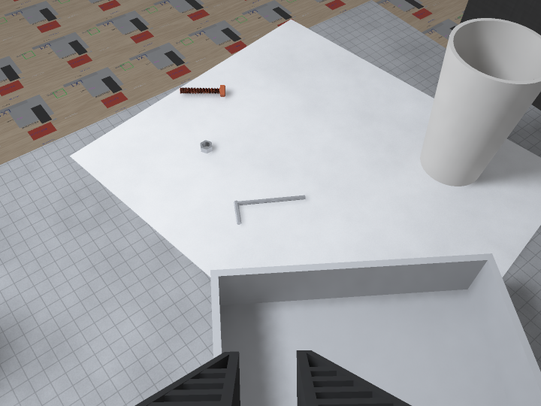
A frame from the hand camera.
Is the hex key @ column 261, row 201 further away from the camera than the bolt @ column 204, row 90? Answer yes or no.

No.

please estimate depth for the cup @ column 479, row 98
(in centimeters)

36.0

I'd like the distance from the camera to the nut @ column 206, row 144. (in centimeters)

45.3

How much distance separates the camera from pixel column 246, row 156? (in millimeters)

450

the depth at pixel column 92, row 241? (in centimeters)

39.2

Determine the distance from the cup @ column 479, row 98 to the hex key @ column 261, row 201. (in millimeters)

172

